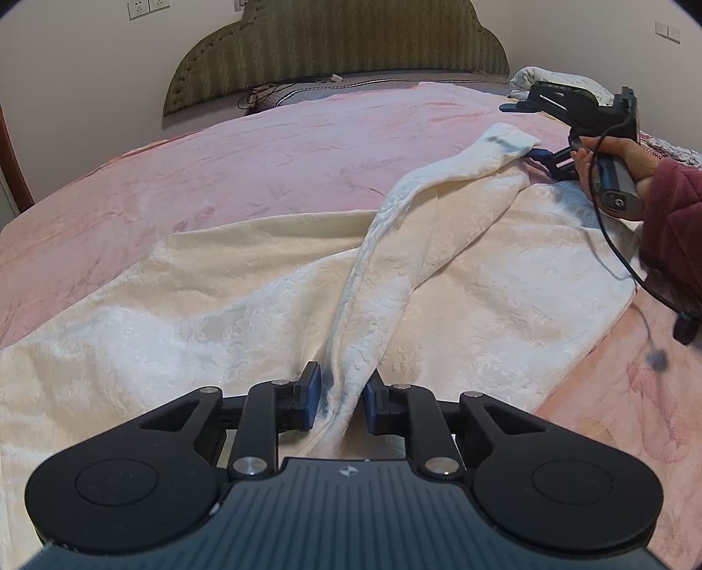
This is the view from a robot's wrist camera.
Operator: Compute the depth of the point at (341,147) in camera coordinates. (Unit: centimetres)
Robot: Roughly 41.0 cm
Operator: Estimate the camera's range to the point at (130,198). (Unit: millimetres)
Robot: Roughly 354 mm
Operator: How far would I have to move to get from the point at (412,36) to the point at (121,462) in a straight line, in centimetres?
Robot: Roughly 189.8 cm
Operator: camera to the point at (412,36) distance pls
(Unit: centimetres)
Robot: Roughly 128.4 cm
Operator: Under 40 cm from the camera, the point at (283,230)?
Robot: Yep
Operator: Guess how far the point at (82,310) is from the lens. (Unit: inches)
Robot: Roughly 7.4 in
